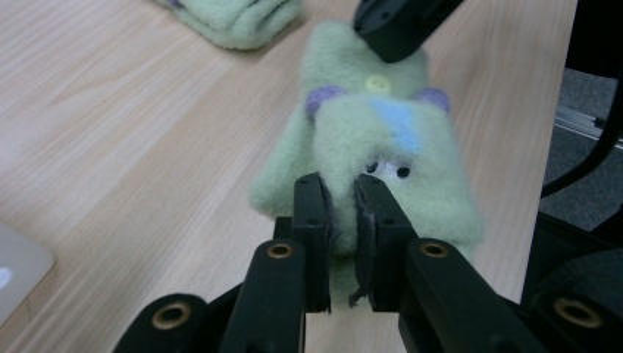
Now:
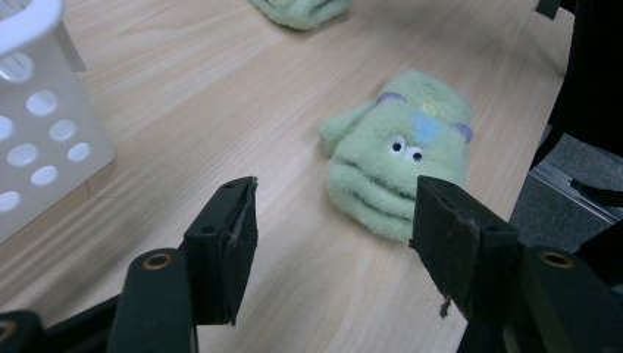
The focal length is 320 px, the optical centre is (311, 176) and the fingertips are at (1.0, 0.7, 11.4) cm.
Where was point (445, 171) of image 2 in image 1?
[447, 186]
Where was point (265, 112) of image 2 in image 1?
[224, 161]
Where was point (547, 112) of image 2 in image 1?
[557, 79]
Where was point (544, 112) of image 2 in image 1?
[554, 78]
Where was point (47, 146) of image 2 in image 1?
out of view
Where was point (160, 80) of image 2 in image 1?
[100, 150]
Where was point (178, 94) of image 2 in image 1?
[122, 163]
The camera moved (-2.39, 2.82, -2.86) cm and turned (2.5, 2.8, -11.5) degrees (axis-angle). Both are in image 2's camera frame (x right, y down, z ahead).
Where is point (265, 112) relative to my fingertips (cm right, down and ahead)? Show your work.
Match in image 1: (224, 161)
Lens distortion: small
Corrected for the turn = (224, 161) rotated by (-2.5, -2.8, 11.5) degrees = (211, 156)
Parallax in x = 211 - 265 = -54 px
Pixels from centre = 211 - 311 = -100 px
Depth = (focal length · move right - pixels from centre · move ahead) / parallax = (320 · (-2.39) - (-100) · (-2.86)) / (-54) = (-764.8 - 286) / (-54) = -1050.8 / (-54) = 19.5 cm
Right of the camera = (x - centre x) · depth / focal length = (265 - 311) · 19.5 / 320 = -2.8 cm
Down from the camera = (y - centre y) · depth / focal length = (112 - 176) · 19.5 / 320 = -3.9 cm
Offset = (right, down, depth) - fingertips = (-2.8, -3.9, 19.5) - (1.0, 0.7, 11.4) = (-3.8, -4.6, 8.1) cm
Between the fingers? no
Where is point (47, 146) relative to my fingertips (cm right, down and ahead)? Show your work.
Match in image 1: out of view, so can't triangulate
Estimated depth ≈ 11.9 cm
Right of the camera = (x - centre x) · depth / focal length = (47 - 311) · 11.9 / 320 = -9.8 cm
Down from the camera = (y - centre y) · depth / focal length = (146 - 176) · 11.9 / 320 = -1.1 cm
Offset = (right, down, depth) - fingertips = (-9.8, -1.1, 11.9) - (1.0, 0.7, 11.4) = (-10.8, -1.8, 0.5) cm
Between the fingers? no
